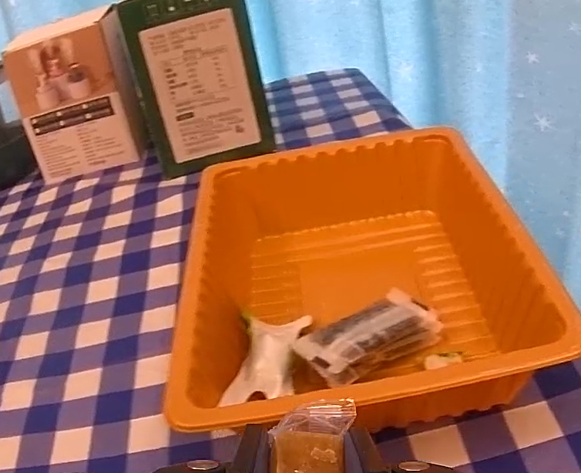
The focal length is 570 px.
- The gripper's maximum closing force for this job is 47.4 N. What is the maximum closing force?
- 47.4 N
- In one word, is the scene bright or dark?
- Bright
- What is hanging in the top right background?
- A light blue curtain
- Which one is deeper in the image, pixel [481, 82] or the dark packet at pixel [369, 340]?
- Pixel [481, 82] is farther.
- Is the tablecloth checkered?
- Yes, it is.
